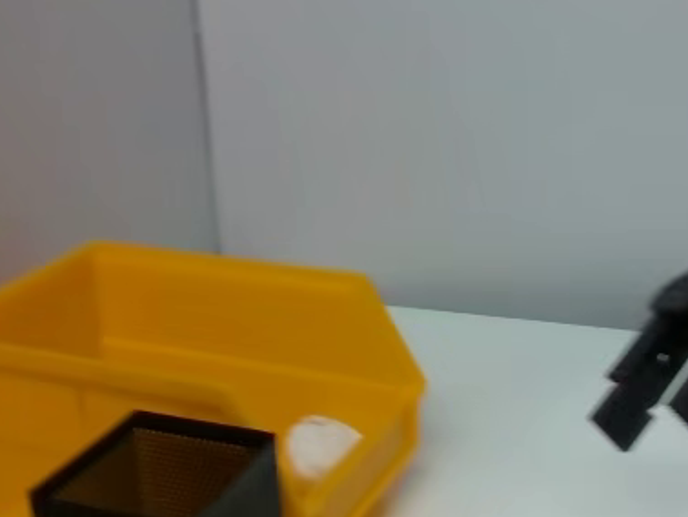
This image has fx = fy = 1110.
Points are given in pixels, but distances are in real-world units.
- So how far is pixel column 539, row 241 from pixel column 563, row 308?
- 58 millimeters
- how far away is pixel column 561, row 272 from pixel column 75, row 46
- 392 millimeters
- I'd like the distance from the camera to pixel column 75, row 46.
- 710 millimeters
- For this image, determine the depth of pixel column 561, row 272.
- 852 millimeters
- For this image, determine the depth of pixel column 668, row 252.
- 824 millimeters
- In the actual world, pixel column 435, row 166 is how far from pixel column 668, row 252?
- 186 millimeters
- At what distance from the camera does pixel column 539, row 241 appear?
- 848 millimeters
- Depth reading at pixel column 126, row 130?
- 771 millimeters
